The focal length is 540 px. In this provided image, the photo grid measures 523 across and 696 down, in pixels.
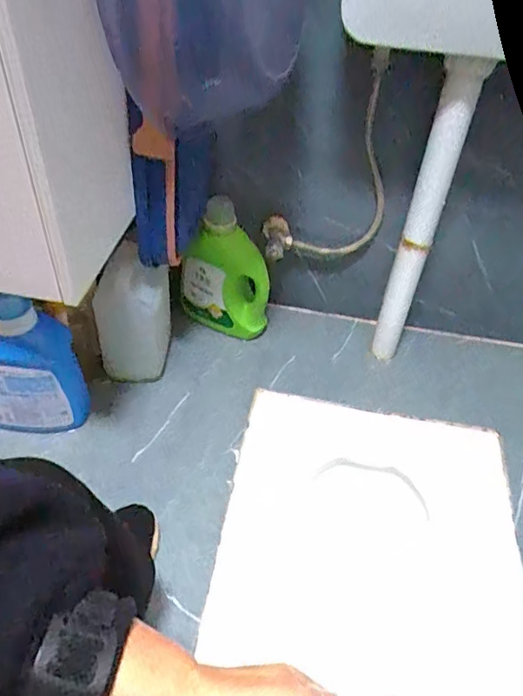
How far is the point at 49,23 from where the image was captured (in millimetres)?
402

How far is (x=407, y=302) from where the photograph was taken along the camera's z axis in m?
0.98

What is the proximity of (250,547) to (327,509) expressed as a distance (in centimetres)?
15.8

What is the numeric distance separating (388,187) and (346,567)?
2.064 ft

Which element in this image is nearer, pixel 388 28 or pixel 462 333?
pixel 388 28

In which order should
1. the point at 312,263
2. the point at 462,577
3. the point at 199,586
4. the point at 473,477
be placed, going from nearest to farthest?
the point at 199,586
the point at 462,577
the point at 473,477
the point at 312,263

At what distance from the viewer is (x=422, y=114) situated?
0.81m

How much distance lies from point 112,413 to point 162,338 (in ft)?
0.51

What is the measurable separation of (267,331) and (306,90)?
0.46 metres

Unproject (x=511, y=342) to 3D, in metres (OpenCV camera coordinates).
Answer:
(0.511, -0.012, 1.107)

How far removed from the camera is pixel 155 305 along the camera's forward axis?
0.91m

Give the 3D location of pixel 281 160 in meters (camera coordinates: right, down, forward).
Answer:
(0.034, -0.309, 0.890)

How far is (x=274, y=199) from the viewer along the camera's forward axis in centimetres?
96.4

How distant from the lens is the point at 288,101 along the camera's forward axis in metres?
0.78

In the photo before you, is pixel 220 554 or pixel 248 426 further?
pixel 248 426

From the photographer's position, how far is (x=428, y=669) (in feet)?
2.44

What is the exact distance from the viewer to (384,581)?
2.753ft

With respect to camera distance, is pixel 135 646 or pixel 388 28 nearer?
pixel 135 646

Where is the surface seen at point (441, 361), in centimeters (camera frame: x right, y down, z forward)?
(35.9, 2.7, 107.9)

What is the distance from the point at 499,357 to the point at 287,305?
1.447ft

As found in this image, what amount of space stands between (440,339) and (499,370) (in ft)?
0.42

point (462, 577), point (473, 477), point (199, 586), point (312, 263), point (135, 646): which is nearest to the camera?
point (135, 646)

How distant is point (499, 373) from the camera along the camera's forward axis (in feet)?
3.51
